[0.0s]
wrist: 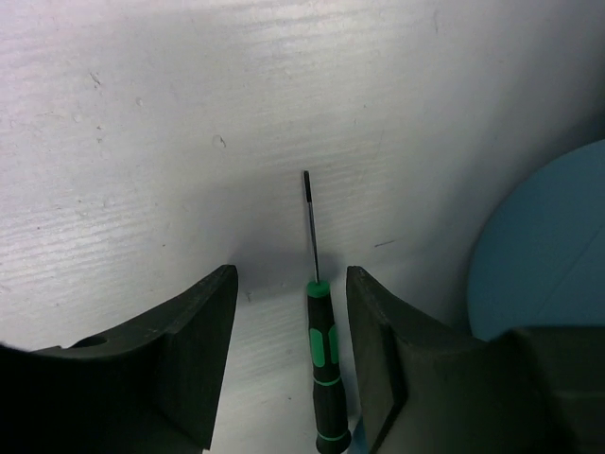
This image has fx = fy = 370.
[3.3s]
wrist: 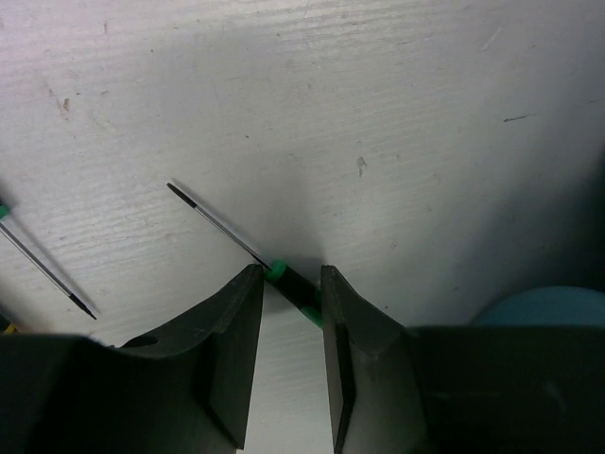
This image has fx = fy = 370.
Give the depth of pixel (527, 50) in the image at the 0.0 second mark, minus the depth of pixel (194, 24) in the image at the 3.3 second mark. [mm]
27mm
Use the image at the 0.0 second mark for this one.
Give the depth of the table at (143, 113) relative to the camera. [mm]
116mm
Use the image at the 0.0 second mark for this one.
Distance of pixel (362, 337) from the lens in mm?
102mm
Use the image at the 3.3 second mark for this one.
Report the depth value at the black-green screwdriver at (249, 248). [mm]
144mm
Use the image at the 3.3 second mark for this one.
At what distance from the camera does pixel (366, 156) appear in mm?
136mm
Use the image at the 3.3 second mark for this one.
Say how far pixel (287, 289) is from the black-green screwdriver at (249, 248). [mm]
23mm
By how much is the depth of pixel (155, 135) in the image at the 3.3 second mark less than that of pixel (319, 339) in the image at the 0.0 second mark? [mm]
39mm
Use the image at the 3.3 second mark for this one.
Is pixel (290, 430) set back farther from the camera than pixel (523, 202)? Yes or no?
Yes
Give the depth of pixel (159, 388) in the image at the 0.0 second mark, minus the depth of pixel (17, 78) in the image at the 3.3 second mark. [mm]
-40mm
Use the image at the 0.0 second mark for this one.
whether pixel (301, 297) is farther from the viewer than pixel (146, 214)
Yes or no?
Yes
